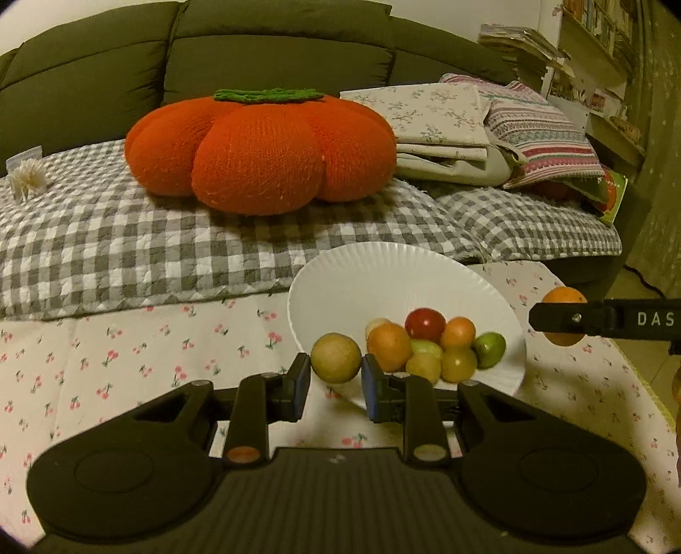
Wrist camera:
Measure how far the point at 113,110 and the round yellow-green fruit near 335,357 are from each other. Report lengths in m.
0.812
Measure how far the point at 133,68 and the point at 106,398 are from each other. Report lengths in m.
0.776
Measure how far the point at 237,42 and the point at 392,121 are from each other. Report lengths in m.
0.465
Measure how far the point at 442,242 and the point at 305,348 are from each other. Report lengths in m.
0.245
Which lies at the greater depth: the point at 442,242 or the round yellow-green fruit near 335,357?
point at 442,242
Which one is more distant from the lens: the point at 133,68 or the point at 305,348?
point at 133,68
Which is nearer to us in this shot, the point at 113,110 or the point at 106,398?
point at 106,398
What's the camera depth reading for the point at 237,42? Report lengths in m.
0.595
